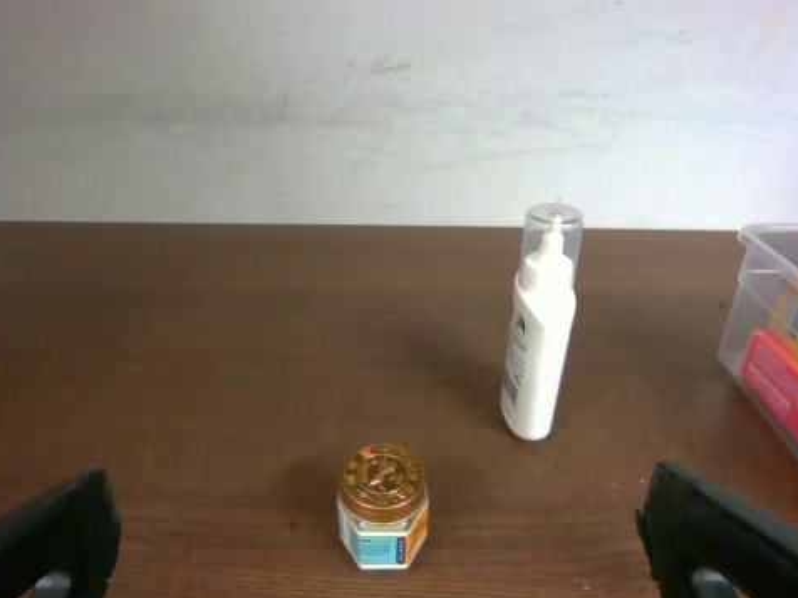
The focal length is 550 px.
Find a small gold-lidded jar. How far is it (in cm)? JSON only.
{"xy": [381, 501], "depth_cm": 24.7}
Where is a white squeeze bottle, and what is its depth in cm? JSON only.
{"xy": [545, 302], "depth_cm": 29.5}
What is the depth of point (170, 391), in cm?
38.6
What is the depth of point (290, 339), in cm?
44.1
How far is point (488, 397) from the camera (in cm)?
37.8
